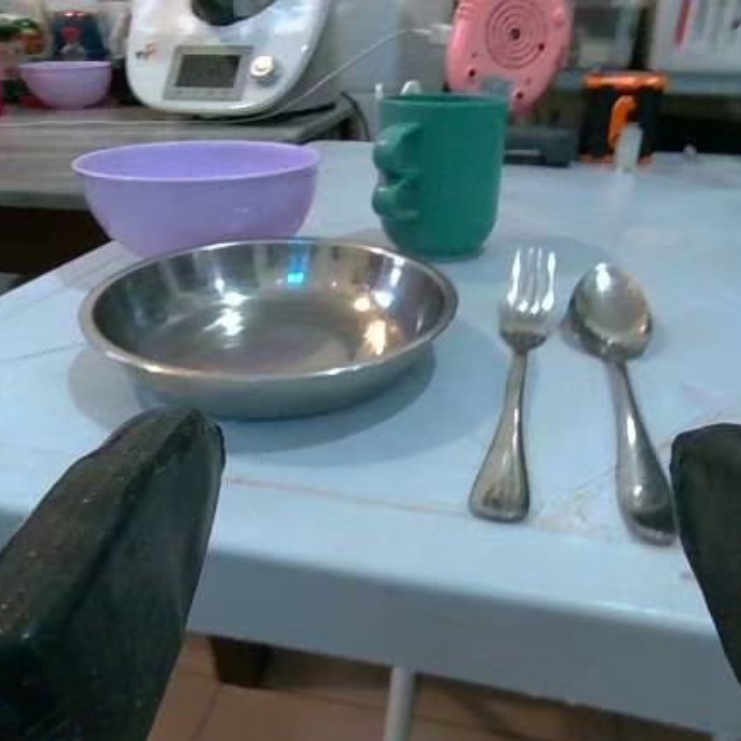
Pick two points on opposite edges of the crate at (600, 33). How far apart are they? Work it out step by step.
Physical span ≈ 7.1 cm
Edges: (573, 30), (636, 37)
Span in the image = √((636 − 573)² + (37 − 30)²) = 63 px
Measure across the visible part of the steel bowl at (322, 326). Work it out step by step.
Physical span ≈ 13.8 cm
Edges: (88, 337), (450, 320)
Span in the image = √((450 − 88)² + (337 − 320)²) = 362 px
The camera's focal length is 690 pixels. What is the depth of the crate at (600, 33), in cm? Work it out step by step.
Depth = focal length × physical span ÷ span in the image = 690 × 7.1 ÷ 63 = 77.8 cm
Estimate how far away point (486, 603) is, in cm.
19.2
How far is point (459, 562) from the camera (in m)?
0.200
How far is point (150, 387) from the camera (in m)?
0.261
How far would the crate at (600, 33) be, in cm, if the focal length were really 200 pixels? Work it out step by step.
Depth = focal length × physical span ÷ span in the image = 200 × 7.1 ÷ 63 = 22.5 cm
